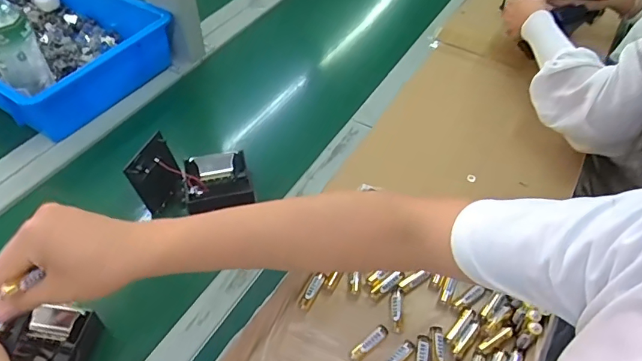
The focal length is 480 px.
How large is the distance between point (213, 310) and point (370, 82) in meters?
0.979

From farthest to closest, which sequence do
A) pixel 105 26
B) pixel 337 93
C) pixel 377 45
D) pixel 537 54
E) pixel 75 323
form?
pixel 337 93 → pixel 377 45 → pixel 105 26 → pixel 537 54 → pixel 75 323

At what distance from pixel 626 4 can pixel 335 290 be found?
2.640 ft

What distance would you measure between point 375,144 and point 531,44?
0.311 metres

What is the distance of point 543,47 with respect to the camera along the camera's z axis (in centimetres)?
81.5

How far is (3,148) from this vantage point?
3.137 feet

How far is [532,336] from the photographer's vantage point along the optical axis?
49.7 cm

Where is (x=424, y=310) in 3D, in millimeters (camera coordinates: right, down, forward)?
(119, 149, 551)

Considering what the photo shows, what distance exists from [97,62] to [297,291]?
0.460 meters

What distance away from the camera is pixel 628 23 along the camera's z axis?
0.943m

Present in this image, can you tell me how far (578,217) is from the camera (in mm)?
329

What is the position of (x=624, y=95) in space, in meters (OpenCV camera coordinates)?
(0.394, -0.111, 0.626)

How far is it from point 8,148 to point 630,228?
3.454 ft

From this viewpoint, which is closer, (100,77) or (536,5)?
(100,77)

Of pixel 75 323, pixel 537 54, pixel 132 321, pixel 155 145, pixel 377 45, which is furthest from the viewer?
pixel 377 45

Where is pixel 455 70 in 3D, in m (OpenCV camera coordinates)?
(0.241, -0.197, 0.863)

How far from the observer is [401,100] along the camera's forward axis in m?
0.827

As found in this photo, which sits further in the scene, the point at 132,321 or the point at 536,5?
the point at 536,5

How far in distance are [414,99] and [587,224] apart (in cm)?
54.4

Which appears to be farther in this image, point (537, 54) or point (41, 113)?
point (537, 54)

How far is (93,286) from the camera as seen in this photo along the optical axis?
0.408m

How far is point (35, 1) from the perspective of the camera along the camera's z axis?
0.914m

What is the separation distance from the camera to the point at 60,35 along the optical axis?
900 mm
